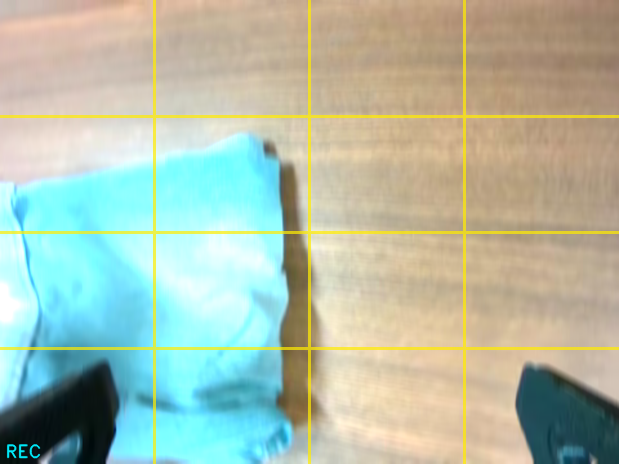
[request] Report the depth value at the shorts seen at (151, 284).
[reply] 12.7 in
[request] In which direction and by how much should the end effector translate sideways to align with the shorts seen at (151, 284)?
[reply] left: 5.4 in
